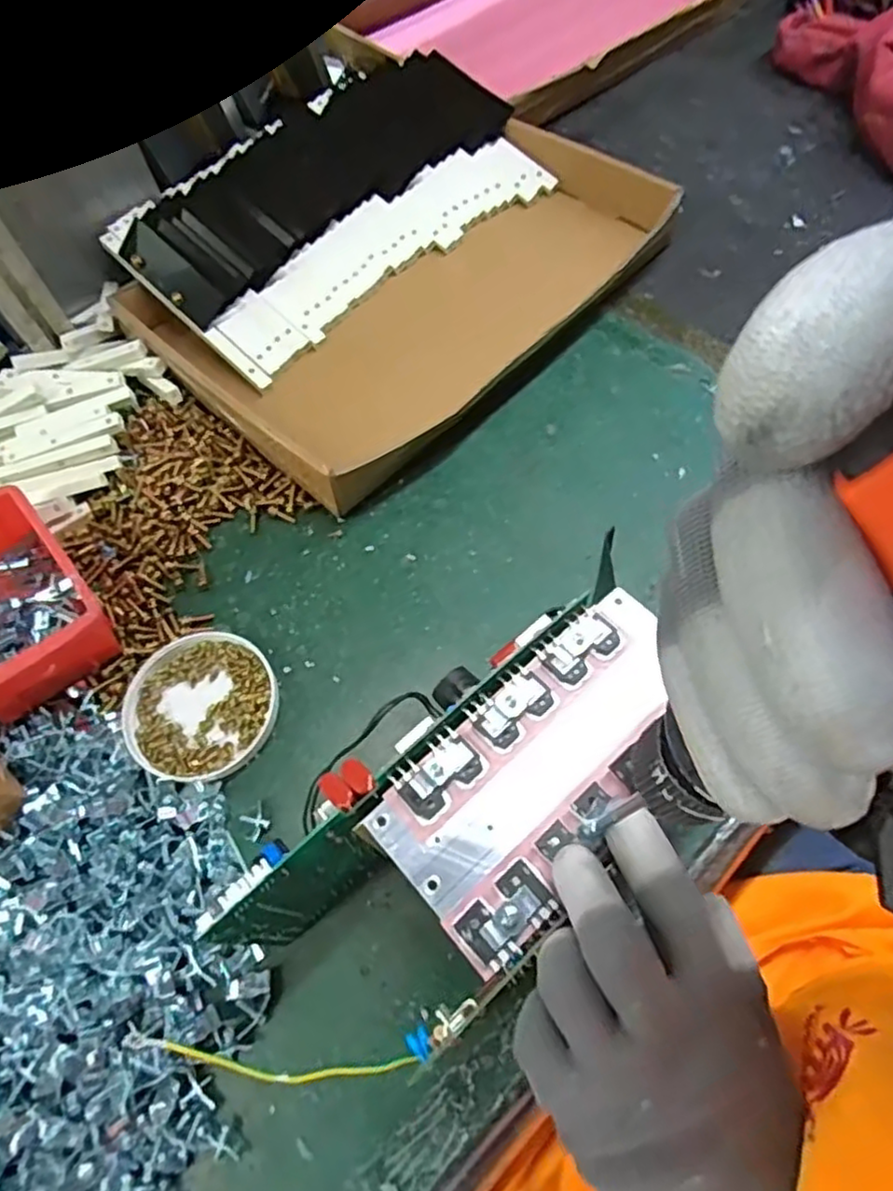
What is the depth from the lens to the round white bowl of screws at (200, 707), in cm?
45.7
